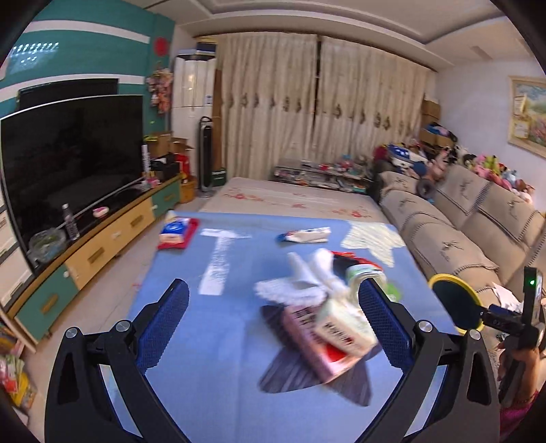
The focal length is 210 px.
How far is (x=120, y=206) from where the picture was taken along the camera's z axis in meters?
1.295

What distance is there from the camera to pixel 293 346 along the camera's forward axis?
262mm

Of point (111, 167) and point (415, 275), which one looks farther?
point (111, 167)

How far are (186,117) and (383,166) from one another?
8.068ft

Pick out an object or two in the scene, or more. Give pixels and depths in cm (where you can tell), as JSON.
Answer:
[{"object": "beige sofa", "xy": [478, 225]}, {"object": "white-and-blue wrapper", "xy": [304, 235], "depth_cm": 48.2}, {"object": "television", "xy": [68, 164]}, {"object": "yellow-rimmed bin", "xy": [454, 307]}, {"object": "blue cloth", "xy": [239, 341], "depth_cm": 26.3}, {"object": "red-and-blue packet", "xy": [177, 233], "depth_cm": 42.8}]

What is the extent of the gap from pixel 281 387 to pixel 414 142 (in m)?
3.076

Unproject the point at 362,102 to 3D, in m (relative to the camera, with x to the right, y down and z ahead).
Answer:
(1.245, -1.658, 2.292)

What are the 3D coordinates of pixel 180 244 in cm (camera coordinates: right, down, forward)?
(-20.0, 4.5, 43.0)

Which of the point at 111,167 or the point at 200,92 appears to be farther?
the point at 200,92

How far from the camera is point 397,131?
2.383m

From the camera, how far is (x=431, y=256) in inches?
42.89

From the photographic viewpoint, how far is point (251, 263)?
41.3cm

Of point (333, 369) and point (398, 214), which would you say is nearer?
point (333, 369)

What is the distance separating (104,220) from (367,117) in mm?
3117

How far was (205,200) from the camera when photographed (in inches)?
94.17

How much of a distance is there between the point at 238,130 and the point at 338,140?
55.65 inches

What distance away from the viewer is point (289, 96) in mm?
2449

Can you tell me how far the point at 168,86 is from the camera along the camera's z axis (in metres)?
1.842
